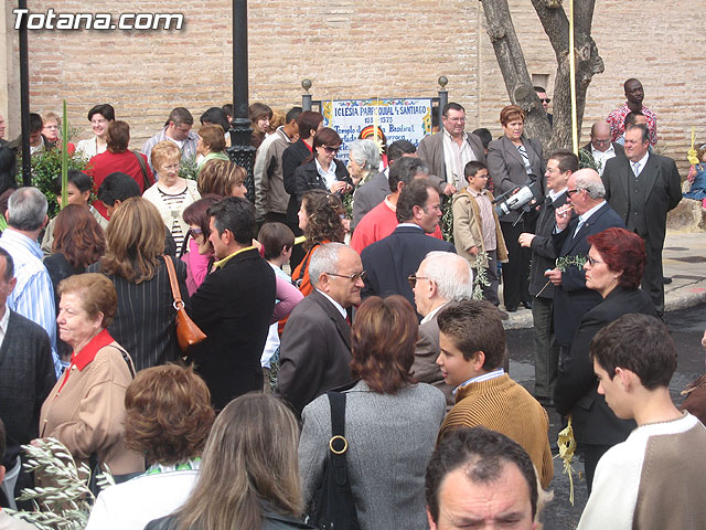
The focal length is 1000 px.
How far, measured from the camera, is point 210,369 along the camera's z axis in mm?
5715

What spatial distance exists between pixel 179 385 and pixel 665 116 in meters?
18.2

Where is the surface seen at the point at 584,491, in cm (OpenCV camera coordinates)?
(154, 151, 663)

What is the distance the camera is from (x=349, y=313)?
730 centimetres

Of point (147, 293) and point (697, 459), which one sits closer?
point (697, 459)

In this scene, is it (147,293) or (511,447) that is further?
(147,293)

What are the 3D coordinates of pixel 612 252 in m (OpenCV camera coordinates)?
(1.46, -0.07, 5.62)

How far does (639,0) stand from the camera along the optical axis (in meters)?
19.4

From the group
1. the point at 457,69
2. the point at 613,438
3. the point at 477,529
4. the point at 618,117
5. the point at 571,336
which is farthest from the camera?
the point at 457,69

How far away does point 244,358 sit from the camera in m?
5.74

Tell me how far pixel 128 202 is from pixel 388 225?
2.59 metres

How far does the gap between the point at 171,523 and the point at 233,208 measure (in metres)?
3.15

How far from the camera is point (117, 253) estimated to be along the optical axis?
5.34m

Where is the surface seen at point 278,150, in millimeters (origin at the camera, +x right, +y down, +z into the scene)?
(-849, -1301, 11367)

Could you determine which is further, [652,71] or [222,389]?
[652,71]

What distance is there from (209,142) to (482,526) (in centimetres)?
732

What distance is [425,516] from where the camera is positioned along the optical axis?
399 centimetres

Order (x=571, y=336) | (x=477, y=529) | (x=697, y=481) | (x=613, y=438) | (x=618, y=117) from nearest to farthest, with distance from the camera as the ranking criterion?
(x=477, y=529)
(x=697, y=481)
(x=613, y=438)
(x=571, y=336)
(x=618, y=117)

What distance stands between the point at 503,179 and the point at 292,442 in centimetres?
890

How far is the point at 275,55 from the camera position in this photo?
57.2 feet

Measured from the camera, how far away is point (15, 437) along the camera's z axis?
469cm

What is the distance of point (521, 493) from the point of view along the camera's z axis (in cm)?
263

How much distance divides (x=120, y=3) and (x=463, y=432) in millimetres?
15048
